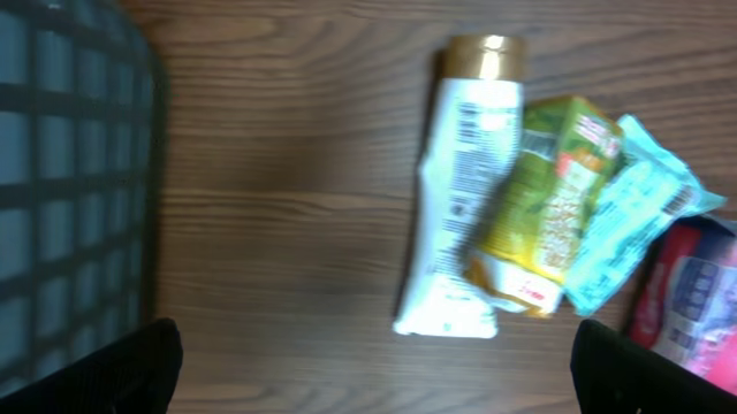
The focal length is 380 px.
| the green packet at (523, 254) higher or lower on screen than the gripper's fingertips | higher |
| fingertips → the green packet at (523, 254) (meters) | 0.15 |
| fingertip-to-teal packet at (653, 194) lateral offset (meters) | right: 0.19 |
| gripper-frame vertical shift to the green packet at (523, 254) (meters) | down: 0.05 |
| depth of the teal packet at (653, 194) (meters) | 0.24 |
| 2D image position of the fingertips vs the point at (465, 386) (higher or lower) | higher |
